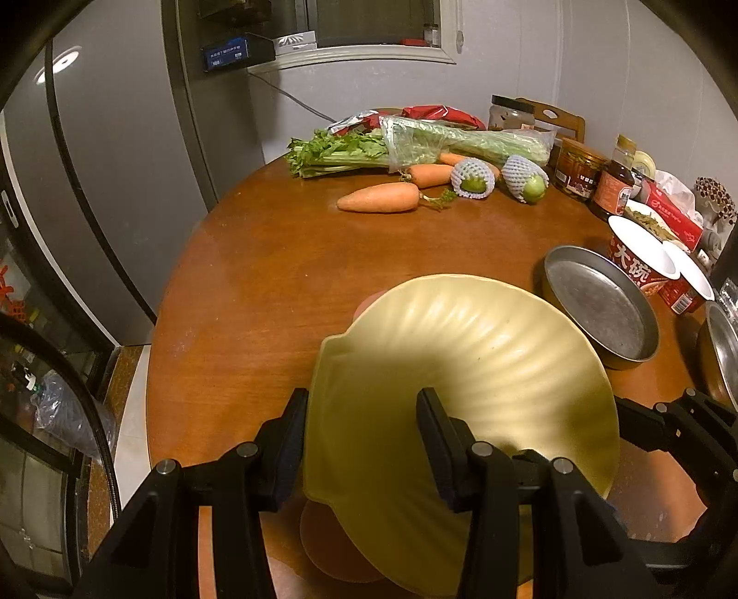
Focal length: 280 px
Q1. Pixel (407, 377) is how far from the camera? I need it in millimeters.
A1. 137 millimeters

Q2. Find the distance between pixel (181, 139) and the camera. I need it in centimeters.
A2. 47.9 centimeters

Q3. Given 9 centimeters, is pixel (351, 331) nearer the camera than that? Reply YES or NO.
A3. NO

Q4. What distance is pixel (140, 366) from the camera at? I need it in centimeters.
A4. 102.7 centimeters

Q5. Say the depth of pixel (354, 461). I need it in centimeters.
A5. 10.6 centimeters

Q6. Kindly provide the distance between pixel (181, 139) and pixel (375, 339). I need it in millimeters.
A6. 736 millimeters

